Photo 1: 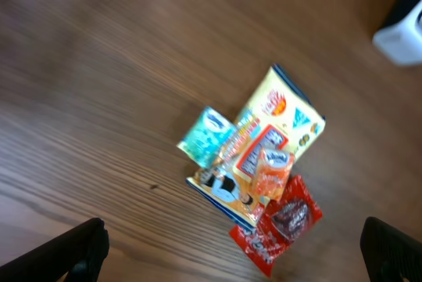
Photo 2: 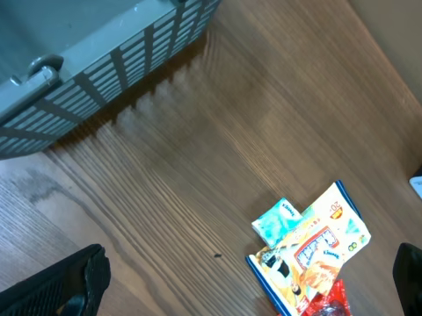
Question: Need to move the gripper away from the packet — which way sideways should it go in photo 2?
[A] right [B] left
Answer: B

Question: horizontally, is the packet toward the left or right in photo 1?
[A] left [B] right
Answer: B

